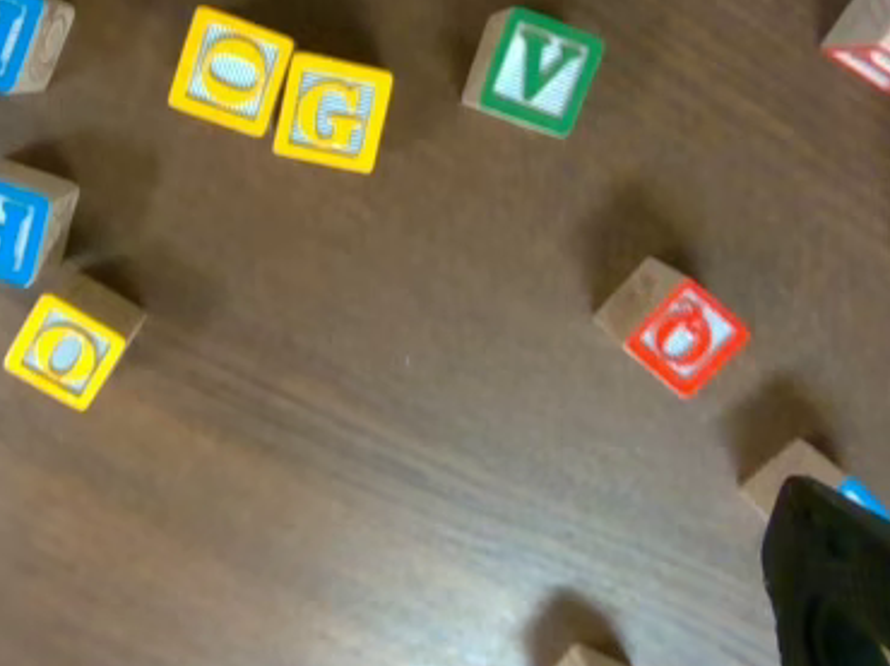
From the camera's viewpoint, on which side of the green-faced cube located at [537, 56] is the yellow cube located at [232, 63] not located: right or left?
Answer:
Right.
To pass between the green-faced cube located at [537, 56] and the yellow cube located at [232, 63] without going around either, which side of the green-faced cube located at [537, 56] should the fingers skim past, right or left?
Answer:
Left.
